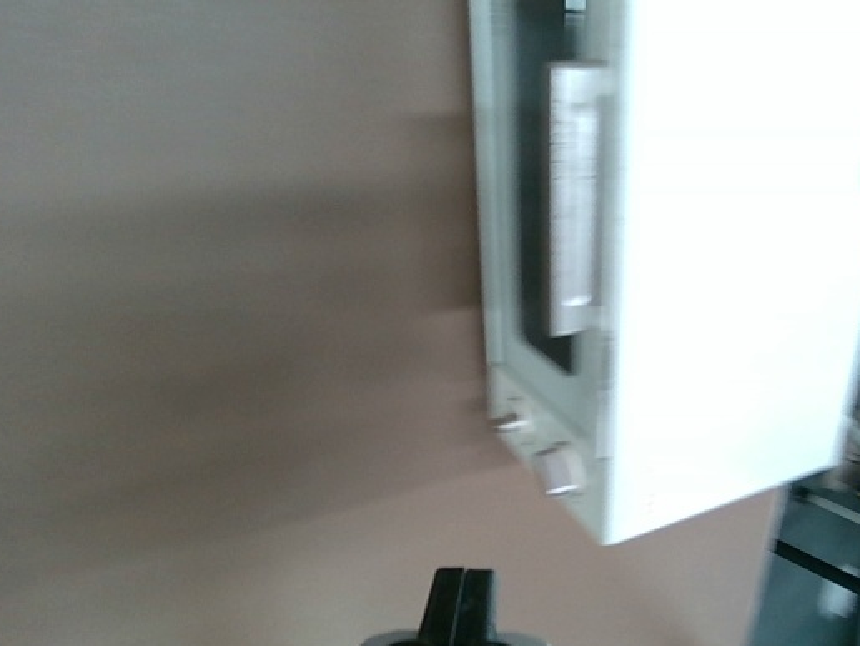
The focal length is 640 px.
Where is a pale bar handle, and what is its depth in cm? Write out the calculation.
Pixel: (576, 197)
Edge pixels: (578, 62), (578, 332)
Apparent size = 332 - 62 = 270 px
True size ≈ 13.1 cm
Distance = focal length · true size / apparent size = 640 · 13.1 / 270 = 31.1 cm
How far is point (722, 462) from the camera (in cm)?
42.0
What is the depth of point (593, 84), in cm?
29.6
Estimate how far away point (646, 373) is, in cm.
36.0
